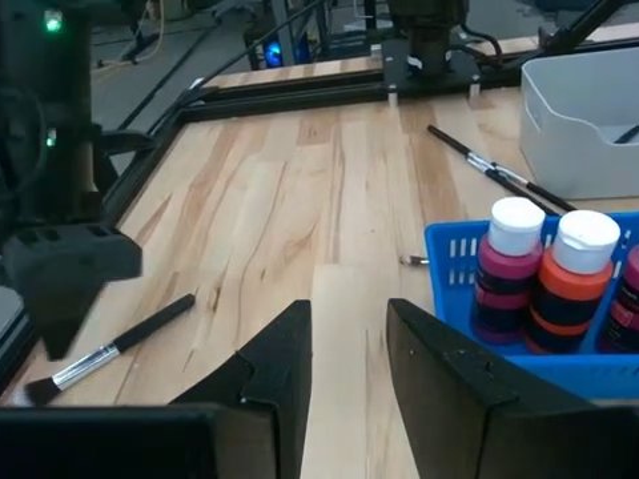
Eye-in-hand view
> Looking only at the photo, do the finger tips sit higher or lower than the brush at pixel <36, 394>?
higher
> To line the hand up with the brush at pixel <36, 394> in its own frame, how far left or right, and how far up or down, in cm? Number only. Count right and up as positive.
[-20.7, -14.7]
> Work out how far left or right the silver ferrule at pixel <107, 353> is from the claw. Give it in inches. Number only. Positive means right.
-6.7
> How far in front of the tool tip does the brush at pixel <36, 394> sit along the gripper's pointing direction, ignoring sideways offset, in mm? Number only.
149
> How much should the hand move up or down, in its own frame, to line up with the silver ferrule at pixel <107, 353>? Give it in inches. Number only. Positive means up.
-5.3
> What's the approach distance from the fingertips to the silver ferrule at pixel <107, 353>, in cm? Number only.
18.3
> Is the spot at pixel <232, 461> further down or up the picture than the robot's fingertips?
down
